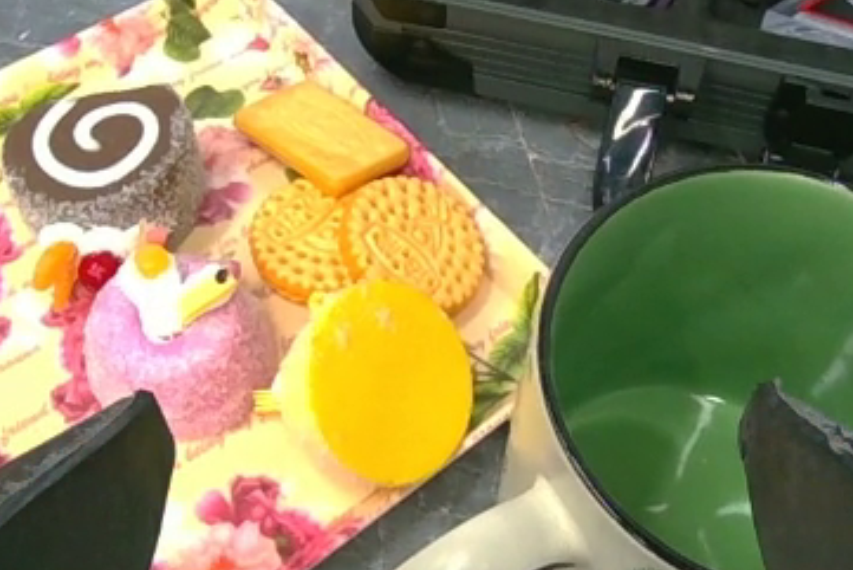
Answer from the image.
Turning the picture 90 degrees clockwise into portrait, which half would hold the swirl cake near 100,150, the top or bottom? top
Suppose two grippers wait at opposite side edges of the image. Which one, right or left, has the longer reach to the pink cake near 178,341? right
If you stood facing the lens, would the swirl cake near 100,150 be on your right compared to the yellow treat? yes
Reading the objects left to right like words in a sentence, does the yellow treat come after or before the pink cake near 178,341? after
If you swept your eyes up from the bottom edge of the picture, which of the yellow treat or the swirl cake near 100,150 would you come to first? the yellow treat
